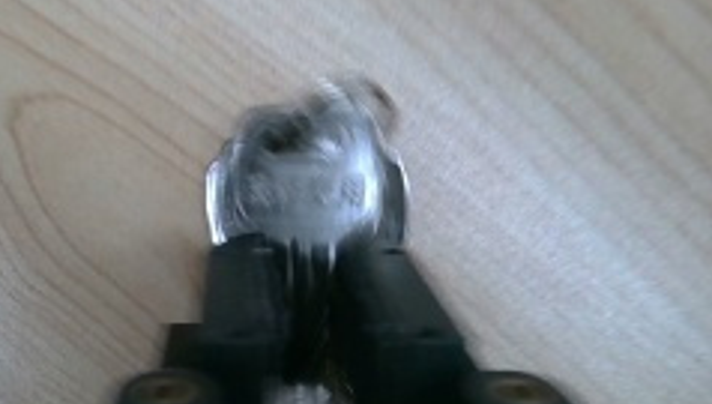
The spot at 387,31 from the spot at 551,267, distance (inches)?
approx. 2.0 in

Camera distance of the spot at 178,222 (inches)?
approx. 4.4 in

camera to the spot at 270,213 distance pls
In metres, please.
approx. 0.093 m

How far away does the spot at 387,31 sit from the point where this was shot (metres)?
approx. 0.120 m

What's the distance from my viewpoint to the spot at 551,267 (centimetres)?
approx. 12.1 cm

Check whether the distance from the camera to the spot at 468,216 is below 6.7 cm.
no

